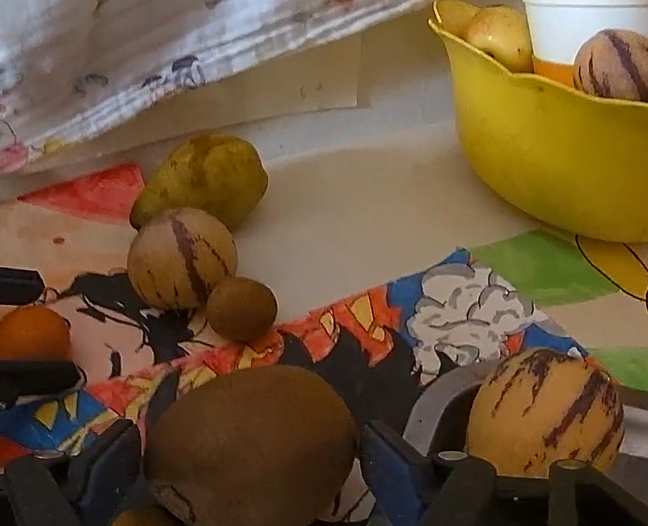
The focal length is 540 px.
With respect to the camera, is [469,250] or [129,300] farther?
[469,250]

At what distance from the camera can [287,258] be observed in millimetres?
272

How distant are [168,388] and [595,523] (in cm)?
16.7

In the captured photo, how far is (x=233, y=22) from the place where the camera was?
0.274 m

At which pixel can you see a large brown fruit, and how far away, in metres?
(250, 454), 0.133 metres

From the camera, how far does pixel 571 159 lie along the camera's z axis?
9.51 inches

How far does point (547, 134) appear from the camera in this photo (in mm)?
240

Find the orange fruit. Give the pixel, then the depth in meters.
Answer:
(32, 335), 0.195 meters

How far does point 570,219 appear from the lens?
0.887ft

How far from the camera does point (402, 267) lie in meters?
0.268

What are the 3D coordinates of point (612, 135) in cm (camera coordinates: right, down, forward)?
(13.1, -5.8, 21.7)

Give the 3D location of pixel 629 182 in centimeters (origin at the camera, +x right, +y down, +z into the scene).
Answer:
(15.0, -4.1, 23.4)

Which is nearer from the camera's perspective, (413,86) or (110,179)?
(110,179)

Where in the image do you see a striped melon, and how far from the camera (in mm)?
(545, 414), 143 mm

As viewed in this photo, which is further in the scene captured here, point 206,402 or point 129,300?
point 129,300

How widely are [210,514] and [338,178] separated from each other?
0.242 m

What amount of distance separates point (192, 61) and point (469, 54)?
0.145m

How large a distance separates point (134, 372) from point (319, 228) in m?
0.129

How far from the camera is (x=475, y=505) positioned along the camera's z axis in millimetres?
76

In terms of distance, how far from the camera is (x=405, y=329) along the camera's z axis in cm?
23.4

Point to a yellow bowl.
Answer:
(593, 162)
